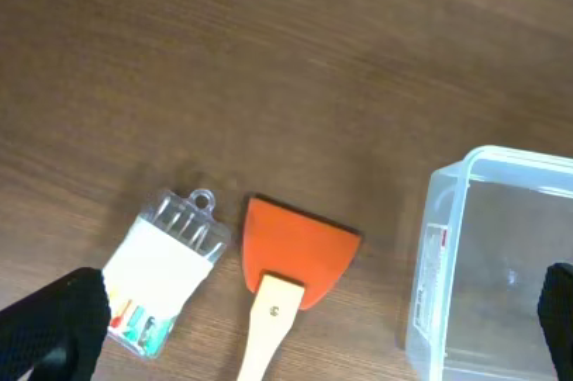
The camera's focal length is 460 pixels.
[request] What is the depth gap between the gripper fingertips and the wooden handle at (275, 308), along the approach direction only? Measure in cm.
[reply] 18.6 cm
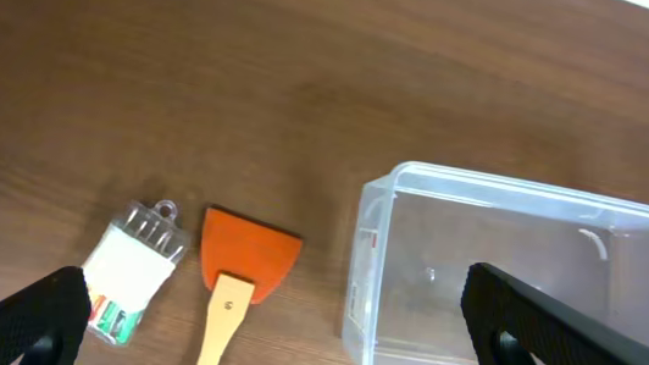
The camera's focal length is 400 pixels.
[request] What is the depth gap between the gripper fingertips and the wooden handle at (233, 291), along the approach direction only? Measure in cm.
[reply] 19.3 cm
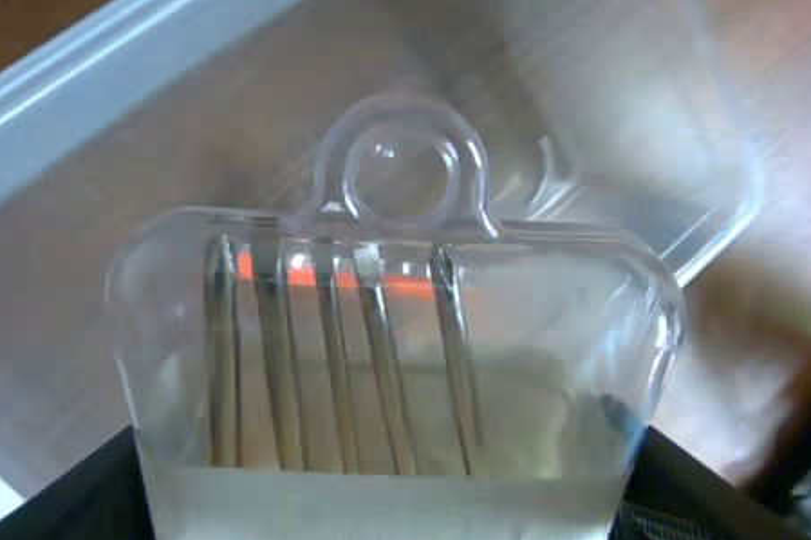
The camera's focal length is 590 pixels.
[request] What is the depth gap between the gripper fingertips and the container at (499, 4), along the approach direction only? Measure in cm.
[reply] 24.3 cm
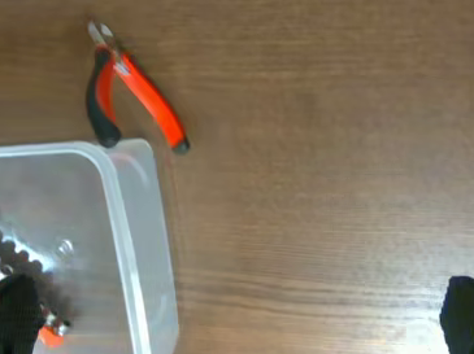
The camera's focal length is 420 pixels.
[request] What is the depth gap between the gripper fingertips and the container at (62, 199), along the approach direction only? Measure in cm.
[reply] 20.7 cm
